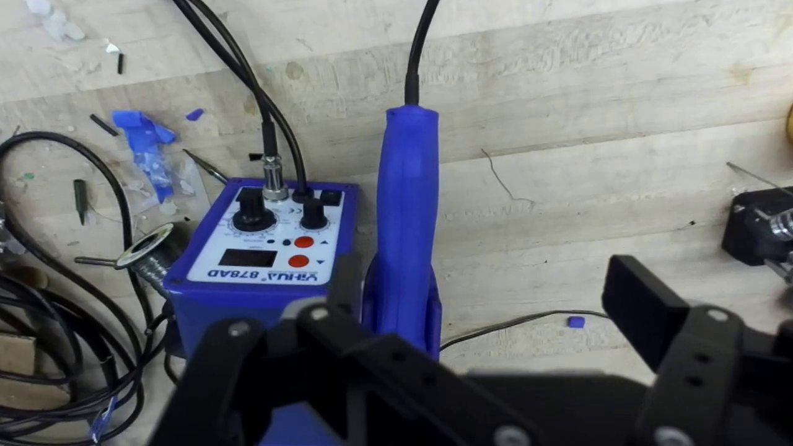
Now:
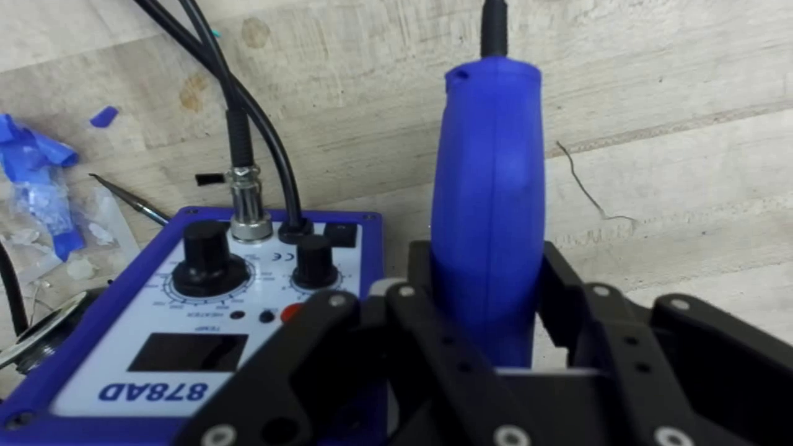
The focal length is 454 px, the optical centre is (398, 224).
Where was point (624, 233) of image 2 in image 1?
[526, 209]
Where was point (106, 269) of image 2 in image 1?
[185, 209]
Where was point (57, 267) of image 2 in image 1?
[154, 206]
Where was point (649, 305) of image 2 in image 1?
[544, 258]
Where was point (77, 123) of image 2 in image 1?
[177, 117]
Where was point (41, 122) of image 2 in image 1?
[154, 115]
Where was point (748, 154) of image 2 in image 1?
[605, 165]
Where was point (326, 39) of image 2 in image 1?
[337, 77]
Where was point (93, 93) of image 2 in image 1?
[189, 99]
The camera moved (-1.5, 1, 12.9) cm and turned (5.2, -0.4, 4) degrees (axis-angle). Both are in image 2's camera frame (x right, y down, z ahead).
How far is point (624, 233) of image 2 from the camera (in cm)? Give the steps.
Same point in image 1: (526, 209)
Lens distortion: small
With the camera's turn undone = (526, 209) rotated by (-5.2, 0.4, -4) degrees = (530, 241)
Disparity in x = 530 - 624 = -94 px
Pixels from centre = 530 - 398 = 132 px
Depth = (focal length * move right - pixels from centre * move ahead) / disparity = (454 * (-1.5) - 132 * 12.9) / (-94) = (-681 - 1702.8) / (-94) = -2383.8 / (-94) = 25.4 cm
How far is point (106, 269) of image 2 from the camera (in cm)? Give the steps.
Same point in image 1: (185, 209)
Lens distortion: small
With the camera's turn undone = (185, 209) rotated by (-5.2, 0.4, -4) degrees = (189, 265)
Disparity in x = 189 - 106 = 83 px
Pixels from centre = 189 - 398 = -209 px
Depth = (focal length * move right - pixels from centre * move ahead) / disparity = (454 * (-1.5) - (-209) * 12.9) / 83 = (-681 - (-2696.1)) / 83 = 2015.1 / 83 = 24.3 cm
